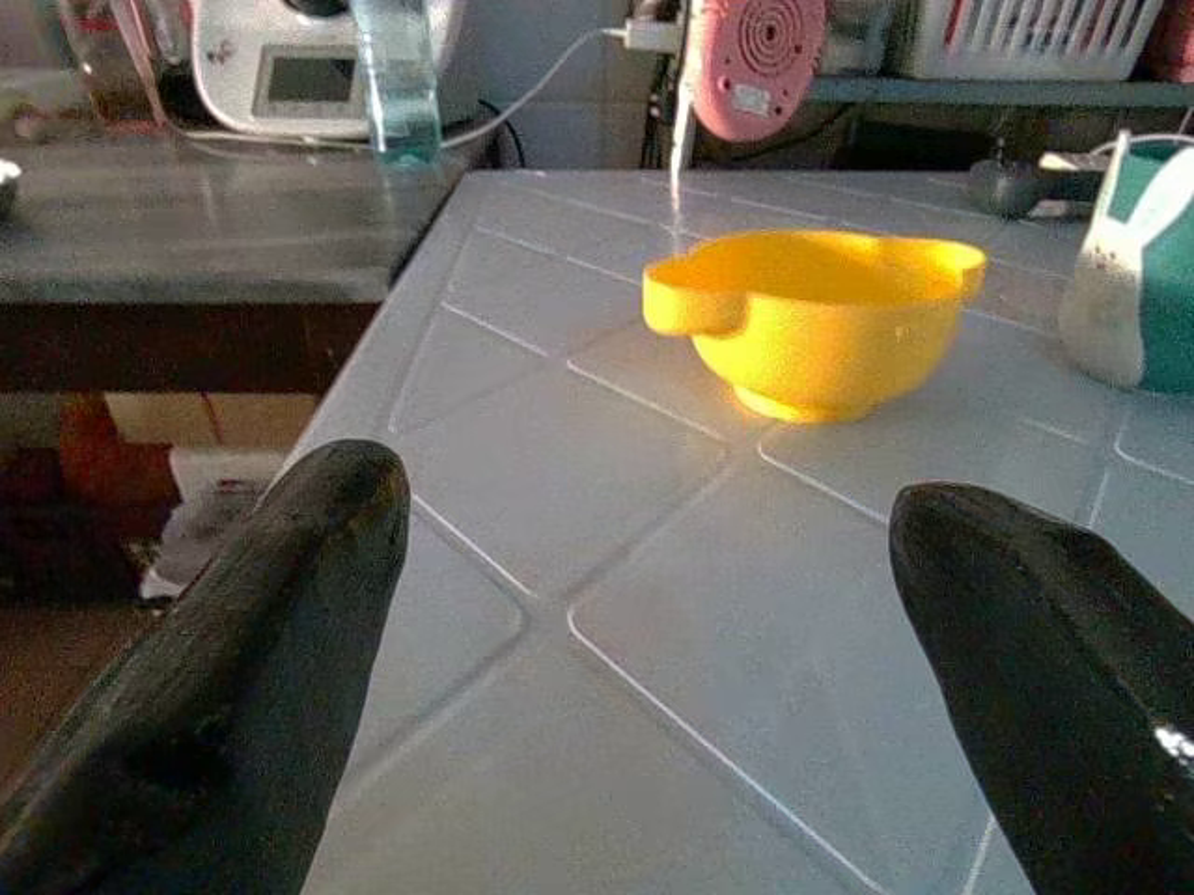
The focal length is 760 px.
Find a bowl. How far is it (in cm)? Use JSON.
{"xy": [821, 317], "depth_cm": 24.9}
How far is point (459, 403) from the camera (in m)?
0.306
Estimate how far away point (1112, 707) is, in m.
0.062
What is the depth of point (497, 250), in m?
0.497
